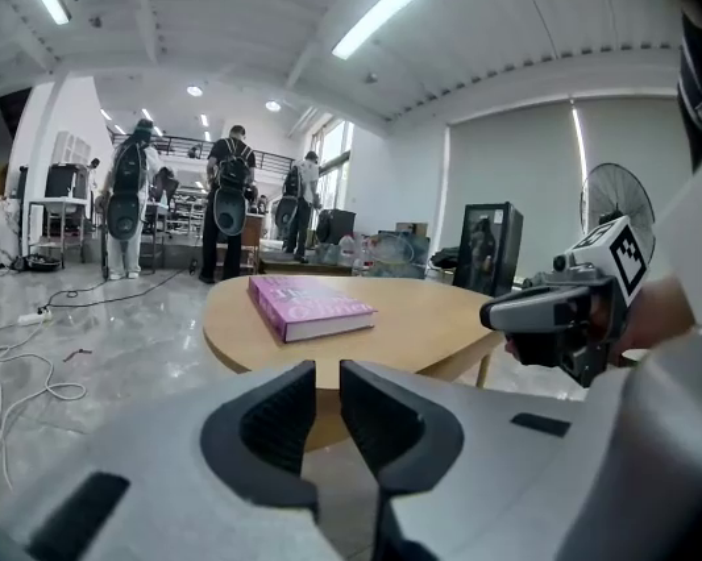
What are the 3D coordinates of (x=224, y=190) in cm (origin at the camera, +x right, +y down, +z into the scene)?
(-115.3, -82.9, 148.9)

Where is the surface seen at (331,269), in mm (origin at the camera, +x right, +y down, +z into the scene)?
(-286, -162, 2872)

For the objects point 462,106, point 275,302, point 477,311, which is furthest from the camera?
point 462,106

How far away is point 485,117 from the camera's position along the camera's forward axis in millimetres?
1979

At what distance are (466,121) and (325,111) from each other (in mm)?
2169

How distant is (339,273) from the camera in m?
2.928

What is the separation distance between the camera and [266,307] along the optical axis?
30.2 cm

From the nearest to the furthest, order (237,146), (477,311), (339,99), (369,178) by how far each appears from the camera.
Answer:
(477,311) < (237,146) < (339,99) < (369,178)

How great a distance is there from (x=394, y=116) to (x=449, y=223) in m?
2.189

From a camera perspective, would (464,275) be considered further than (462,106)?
No

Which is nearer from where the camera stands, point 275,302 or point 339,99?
point 275,302

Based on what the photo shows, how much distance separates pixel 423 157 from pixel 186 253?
363.5 cm

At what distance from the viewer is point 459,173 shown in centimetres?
244.7

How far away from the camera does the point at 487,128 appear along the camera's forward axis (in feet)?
6.557

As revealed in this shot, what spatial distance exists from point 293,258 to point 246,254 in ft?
2.309

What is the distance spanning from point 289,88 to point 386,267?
2908mm

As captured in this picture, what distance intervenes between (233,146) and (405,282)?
6.581 feet

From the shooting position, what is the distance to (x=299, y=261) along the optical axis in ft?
9.058

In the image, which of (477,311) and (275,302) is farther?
(477,311)

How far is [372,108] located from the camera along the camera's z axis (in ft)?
8.901

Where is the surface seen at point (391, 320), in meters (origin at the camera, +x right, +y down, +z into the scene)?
(0.080, 0.078, 0.385)

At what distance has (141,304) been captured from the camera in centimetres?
93.2

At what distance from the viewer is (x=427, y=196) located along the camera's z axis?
2.709 m
